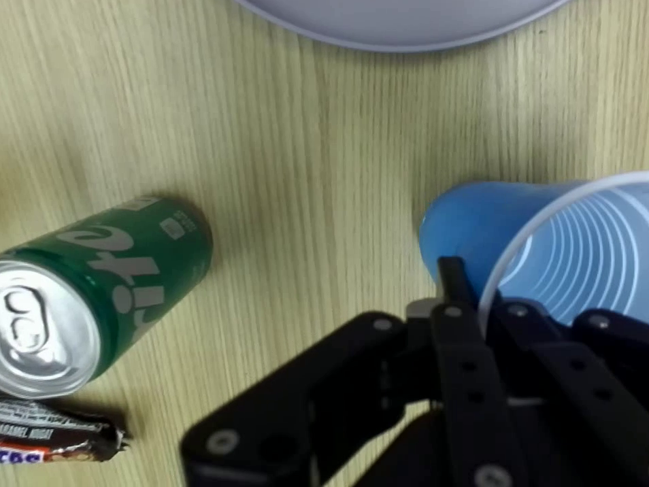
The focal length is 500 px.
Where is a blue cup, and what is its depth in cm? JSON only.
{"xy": [632, 243], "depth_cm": 18.6}
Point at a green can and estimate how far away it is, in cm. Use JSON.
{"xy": [54, 307], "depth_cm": 16.9}
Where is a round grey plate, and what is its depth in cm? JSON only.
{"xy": [366, 23], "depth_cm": 22.6}
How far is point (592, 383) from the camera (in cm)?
9.2
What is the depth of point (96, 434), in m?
0.289
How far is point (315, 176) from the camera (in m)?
0.257
